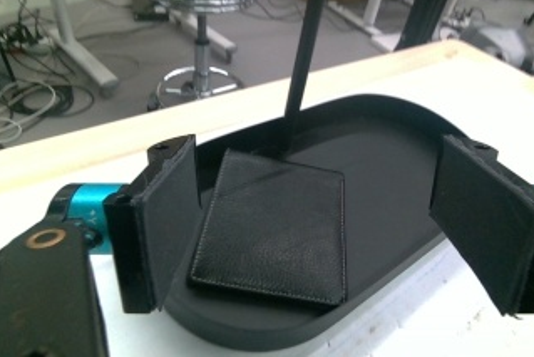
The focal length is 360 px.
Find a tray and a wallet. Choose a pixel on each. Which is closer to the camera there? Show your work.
Tray: at (397, 163), depth ≈ 34.0 cm
Wallet: at (270, 225), depth ≈ 24.4 cm
Depths: 24.4 < 34.0
Closer: wallet
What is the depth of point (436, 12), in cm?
123.8
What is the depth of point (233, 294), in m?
0.22
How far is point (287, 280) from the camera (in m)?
0.22
